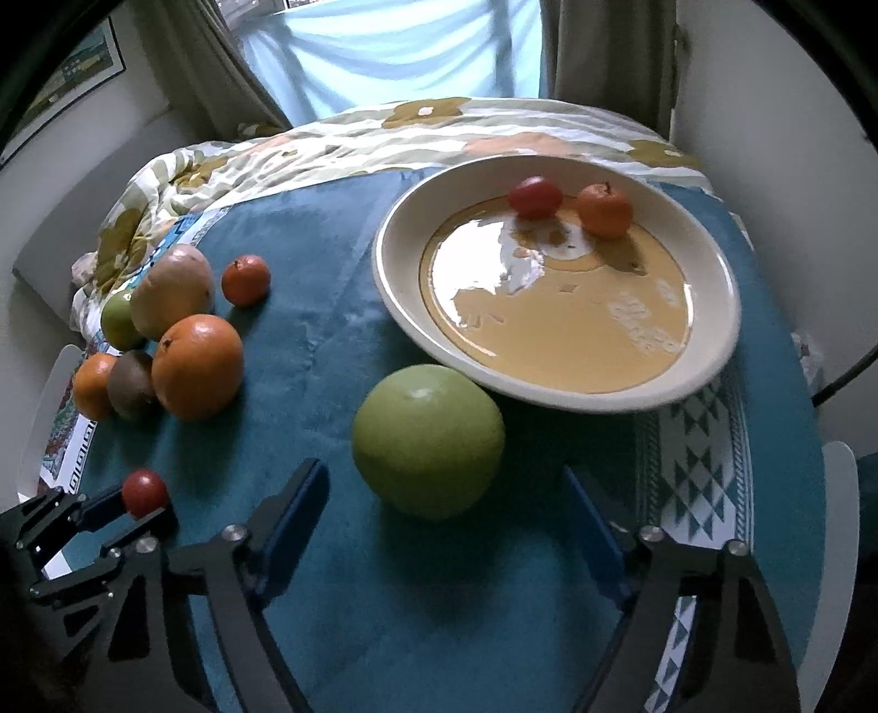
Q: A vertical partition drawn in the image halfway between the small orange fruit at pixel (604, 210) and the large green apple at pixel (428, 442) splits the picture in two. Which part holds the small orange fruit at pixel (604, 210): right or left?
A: right
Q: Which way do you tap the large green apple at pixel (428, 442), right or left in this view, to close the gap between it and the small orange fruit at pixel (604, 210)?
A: right
